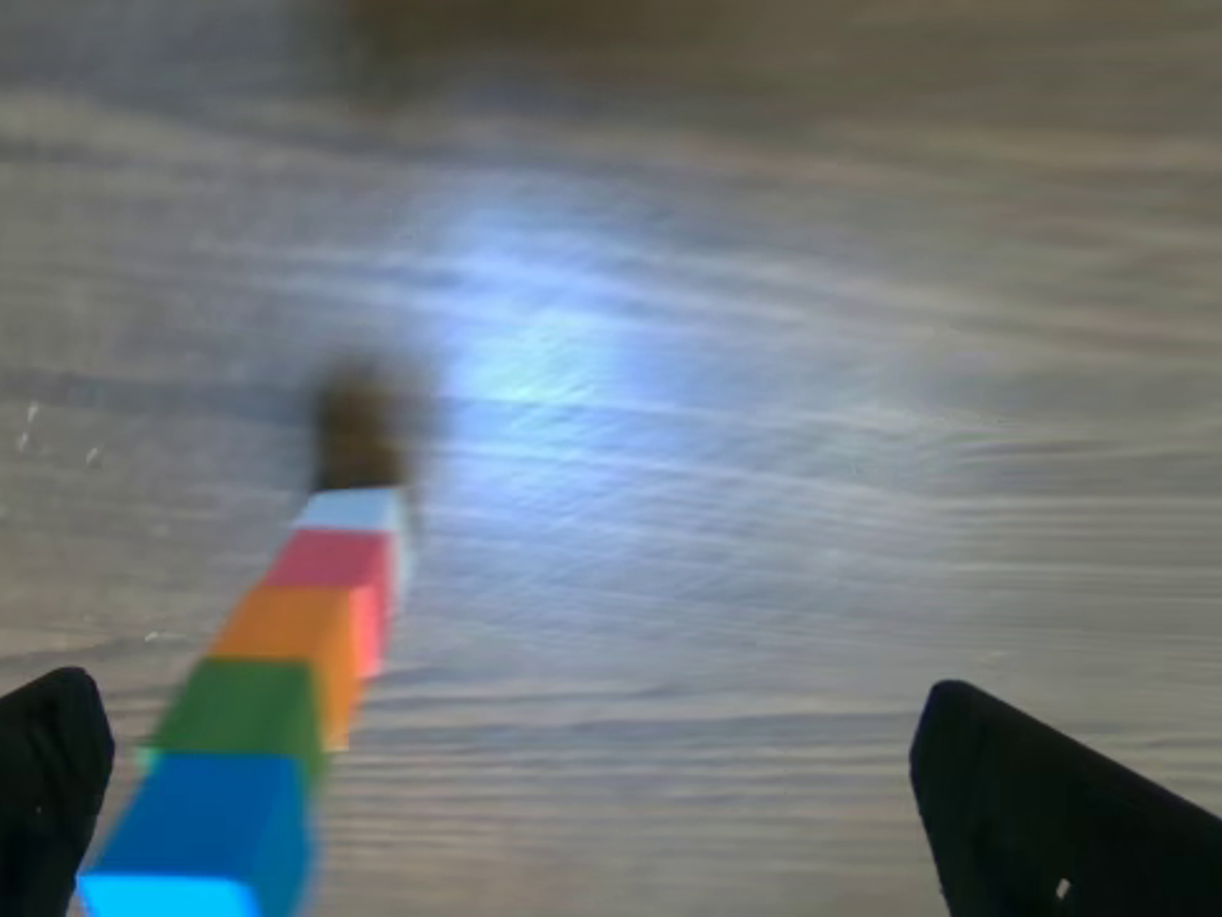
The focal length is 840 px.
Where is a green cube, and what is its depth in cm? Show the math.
Pixel: (243, 711)
Opposite edges: (168, 709), (320, 726)
Apparent span = √((320 − 168)² + (726 − 709)²) = 153 px
Real span ≈ 2.9 cm
Depth = focal length × real span / apparent span = 840 × 2.9 / 153 = 15.9 cm
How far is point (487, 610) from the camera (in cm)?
25.5
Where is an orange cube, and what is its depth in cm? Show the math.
Pixel: (288, 625)
Opposite edges: (247, 597), (360, 685)
Apparent span = √((360 − 247)² + (685 − 597)²) = 143 px
Real span ≈ 3.2 cm
Depth = focal length × real span / apparent span = 840 × 3.2 / 143 = 18.8 cm
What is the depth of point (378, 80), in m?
0.20
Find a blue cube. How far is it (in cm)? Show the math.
Pixel: (210, 854)
Opposite edges: (115, 834), (309, 834)
Apparent span = 309 − 115 = 194 px
Real span ≈ 3.2 cm
Depth = focal length × real span / apparent span = 840 × 3.2 / 194 = 13.9 cm
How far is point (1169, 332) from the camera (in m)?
0.20
